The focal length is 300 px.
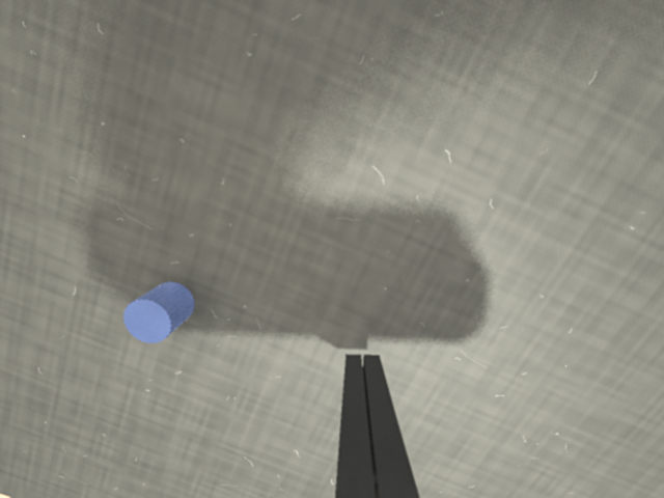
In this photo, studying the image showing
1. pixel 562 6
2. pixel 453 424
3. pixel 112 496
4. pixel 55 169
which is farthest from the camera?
pixel 112 496

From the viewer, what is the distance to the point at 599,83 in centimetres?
11.0

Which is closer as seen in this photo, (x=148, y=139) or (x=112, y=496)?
(x=148, y=139)

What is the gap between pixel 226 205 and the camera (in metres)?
0.130

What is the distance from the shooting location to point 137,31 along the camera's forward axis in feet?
0.374

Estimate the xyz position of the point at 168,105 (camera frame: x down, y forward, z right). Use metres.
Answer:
(-0.058, 0.120, -0.066)

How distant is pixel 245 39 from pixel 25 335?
0.180 metres

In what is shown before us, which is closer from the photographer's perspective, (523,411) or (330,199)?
(330,199)

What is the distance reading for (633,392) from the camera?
0.467 feet

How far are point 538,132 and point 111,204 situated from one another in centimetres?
18.1

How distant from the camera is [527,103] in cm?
11.3

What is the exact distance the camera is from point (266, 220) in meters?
0.130

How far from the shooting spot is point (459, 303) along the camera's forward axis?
0.135 m

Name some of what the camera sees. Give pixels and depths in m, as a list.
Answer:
- cap (159, 312): 0.123 m

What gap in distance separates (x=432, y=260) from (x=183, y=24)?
136 mm

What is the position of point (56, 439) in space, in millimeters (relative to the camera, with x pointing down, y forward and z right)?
(109, 170, -158)

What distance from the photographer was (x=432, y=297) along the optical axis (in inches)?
5.33

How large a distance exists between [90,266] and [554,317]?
0.216 m
